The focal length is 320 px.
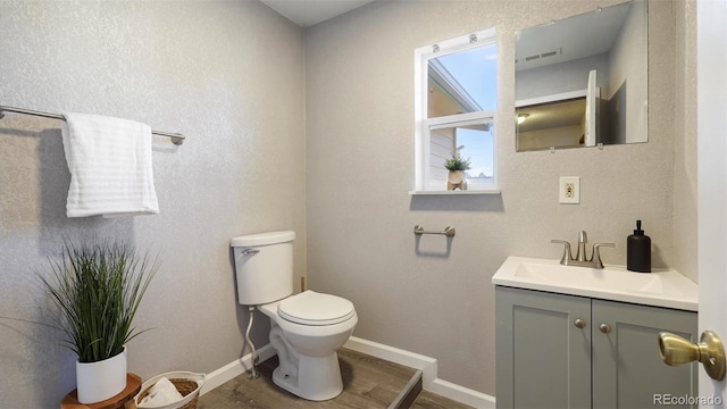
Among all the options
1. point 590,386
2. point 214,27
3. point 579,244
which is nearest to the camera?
point 590,386

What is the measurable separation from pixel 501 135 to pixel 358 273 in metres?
1.20

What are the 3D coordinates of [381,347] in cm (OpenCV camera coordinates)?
(11, 90, 201)

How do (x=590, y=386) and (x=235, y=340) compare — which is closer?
(x=590, y=386)

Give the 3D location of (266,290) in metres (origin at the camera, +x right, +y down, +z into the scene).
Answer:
(-0.56, 0.50, 1.83)

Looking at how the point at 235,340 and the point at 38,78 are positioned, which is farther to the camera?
the point at 235,340

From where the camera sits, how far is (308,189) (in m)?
2.32

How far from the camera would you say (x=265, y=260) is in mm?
1823

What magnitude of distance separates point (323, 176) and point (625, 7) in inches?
70.5

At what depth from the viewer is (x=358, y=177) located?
2.08 m

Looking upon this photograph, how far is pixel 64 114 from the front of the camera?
1146 mm

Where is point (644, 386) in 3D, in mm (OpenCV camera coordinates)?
(878, 569, 989)

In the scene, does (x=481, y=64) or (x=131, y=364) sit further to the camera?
(x=481, y=64)

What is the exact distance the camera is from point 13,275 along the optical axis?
1.11 meters

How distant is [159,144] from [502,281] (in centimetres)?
165

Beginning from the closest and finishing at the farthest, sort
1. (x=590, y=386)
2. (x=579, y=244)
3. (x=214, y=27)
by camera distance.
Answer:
(x=590, y=386) < (x=579, y=244) < (x=214, y=27)

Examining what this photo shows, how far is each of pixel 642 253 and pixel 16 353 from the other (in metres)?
2.38

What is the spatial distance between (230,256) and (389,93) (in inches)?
53.4

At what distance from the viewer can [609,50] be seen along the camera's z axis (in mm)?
1428

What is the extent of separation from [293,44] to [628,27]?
190cm

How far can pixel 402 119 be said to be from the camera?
6.26 ft

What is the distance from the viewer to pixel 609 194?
1399 millimetres

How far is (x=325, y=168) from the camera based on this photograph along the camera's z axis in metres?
2.23
